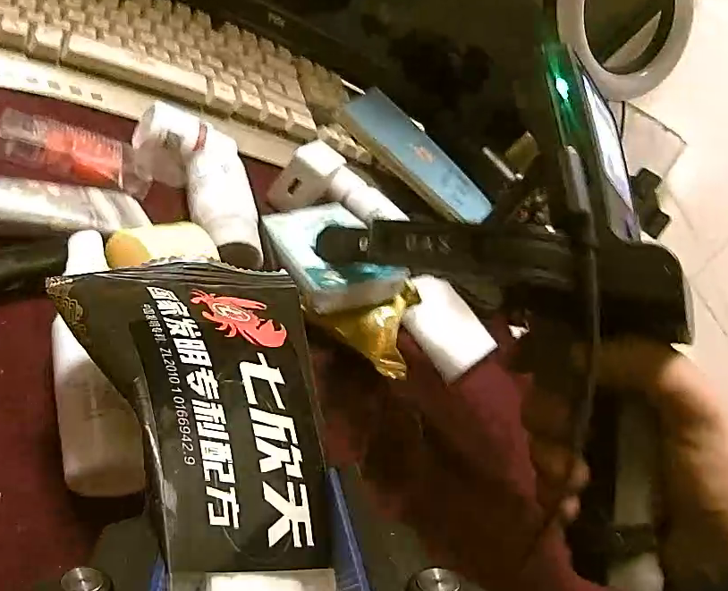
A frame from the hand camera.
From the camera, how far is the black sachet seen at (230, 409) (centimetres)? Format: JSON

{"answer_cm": 10.2}

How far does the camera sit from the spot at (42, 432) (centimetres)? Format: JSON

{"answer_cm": 14.8}

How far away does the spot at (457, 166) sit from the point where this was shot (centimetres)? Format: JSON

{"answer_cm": 57.4}

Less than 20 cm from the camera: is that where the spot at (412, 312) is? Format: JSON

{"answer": false}

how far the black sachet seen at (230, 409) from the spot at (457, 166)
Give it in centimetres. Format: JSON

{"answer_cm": 51.4}

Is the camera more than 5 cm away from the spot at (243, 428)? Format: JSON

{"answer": true}

